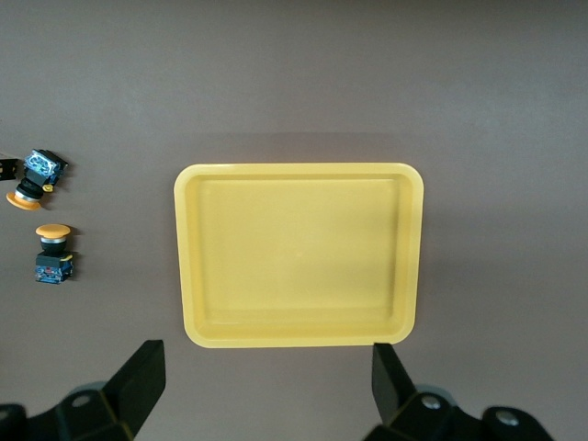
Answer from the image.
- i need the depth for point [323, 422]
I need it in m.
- Roughly 0.571 meters.
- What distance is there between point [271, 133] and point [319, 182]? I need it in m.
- Roughly 0.093 meters.
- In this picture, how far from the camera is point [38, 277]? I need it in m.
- Roughly 0.488 meters.
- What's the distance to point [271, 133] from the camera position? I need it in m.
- It's roughly 0.483 meters from the lens.
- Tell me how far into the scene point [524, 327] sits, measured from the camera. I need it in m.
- It's roughly 0.547 meters from the lens.
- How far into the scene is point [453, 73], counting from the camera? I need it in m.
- It's 0.472 meters away.
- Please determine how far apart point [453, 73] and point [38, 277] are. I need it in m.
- I get 0.632 meters.
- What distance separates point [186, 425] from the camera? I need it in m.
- I'd say 0.568 meters.
